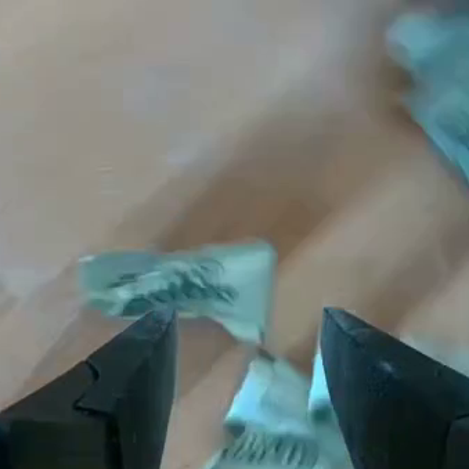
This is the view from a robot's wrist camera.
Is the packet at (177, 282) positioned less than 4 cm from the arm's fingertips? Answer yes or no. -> yes
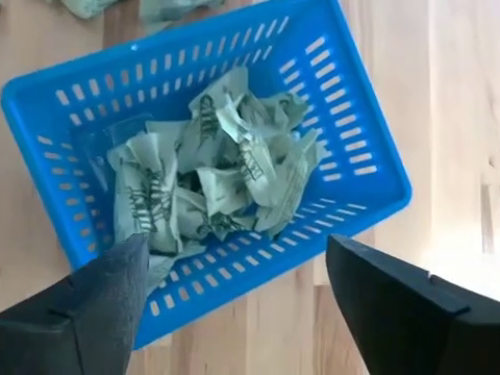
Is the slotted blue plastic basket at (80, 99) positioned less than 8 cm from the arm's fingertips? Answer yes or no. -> no
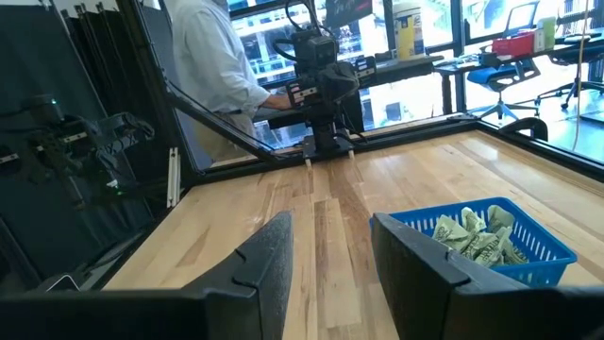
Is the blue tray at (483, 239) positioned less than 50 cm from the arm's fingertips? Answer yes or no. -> yes
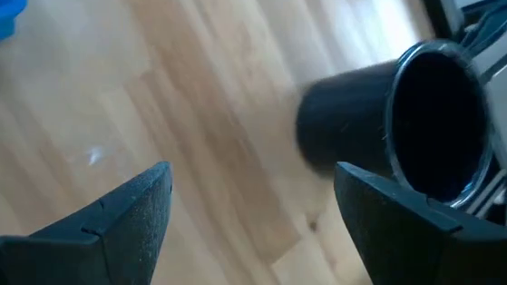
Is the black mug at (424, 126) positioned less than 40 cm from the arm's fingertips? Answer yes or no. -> yes
